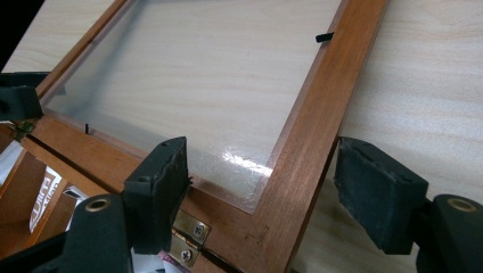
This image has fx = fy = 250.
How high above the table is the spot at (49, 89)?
4 cm
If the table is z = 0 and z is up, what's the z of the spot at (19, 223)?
3 cm
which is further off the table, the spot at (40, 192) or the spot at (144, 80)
the spot at (40, 192)
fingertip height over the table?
3 cm
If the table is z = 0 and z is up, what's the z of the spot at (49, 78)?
4 cm
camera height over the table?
13 cm
